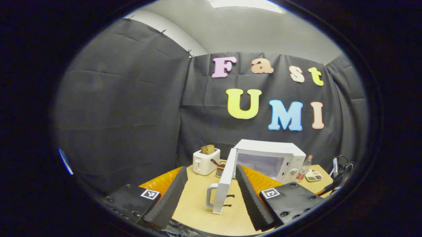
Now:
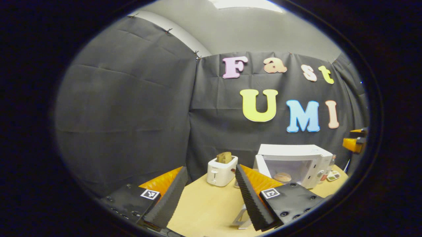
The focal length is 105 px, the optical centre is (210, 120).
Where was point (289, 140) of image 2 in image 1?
[270, 137]
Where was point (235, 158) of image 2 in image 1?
[217, 150]
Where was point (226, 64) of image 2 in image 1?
[216, 64]
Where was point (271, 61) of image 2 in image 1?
[259, 62]
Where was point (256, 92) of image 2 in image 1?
[241, 91]
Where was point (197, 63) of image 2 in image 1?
[190, 61]
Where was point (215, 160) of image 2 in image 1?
[200, 151]
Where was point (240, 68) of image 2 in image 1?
[229, 68]
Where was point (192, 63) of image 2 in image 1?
[185, 62]
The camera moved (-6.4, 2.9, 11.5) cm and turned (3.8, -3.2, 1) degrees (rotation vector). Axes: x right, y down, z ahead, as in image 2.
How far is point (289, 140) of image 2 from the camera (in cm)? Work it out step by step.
Same point in image 1: (270, 137)
Lens distortion: too large to triangulate
Depth by eye ≈ 71.0 cm
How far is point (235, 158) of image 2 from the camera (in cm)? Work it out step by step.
Same point in image 1: (217, 150)
Lens distortion: too large to triangulate
Depth by eye ≈ 67.0 cm
